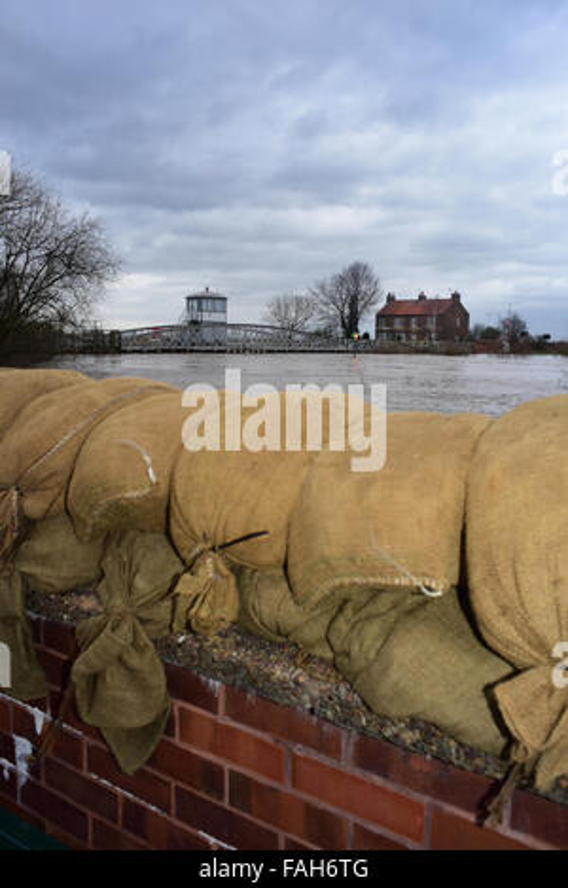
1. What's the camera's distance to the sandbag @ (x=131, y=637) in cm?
116.0 centimeters.
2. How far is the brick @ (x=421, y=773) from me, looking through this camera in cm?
107.1 centimeters.
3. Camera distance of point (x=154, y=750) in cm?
118.9 centimeters.
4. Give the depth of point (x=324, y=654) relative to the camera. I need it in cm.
112.0 centimeters.
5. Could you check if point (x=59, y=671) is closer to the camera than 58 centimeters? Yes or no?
No.
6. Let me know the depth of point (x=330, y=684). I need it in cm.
110.8 centimeters.
